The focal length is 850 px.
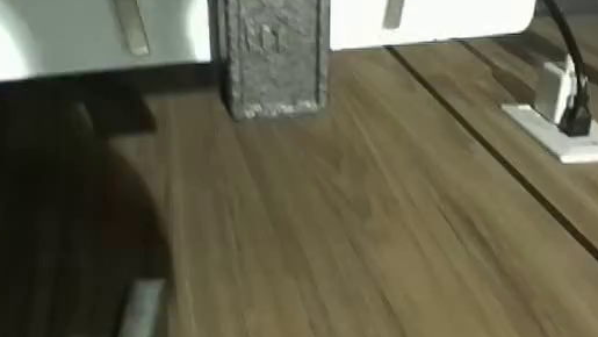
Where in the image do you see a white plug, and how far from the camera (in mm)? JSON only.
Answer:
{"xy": [552, 90], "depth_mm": 901}

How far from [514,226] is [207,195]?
26.8 cm

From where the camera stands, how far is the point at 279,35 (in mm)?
407

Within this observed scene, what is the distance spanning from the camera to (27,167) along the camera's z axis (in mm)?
821

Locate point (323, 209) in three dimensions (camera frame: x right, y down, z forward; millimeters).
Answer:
(21, 37, 748)

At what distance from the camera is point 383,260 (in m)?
0.675

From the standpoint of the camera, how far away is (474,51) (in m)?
1.134

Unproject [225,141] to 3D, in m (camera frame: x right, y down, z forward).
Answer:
(-0.076, -0.028, 0.877)

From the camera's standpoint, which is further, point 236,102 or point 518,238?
point 518,238

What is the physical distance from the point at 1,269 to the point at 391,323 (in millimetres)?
309

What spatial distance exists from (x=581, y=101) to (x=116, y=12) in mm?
579

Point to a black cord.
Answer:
(569, 35)

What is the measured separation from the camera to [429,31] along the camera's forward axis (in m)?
0.442

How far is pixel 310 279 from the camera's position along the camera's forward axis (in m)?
0.651

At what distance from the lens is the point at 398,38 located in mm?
442

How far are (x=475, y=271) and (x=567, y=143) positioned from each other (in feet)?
0.871

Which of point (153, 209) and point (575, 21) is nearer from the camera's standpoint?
point (153, 209)

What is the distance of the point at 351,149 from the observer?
86.3 centimetres
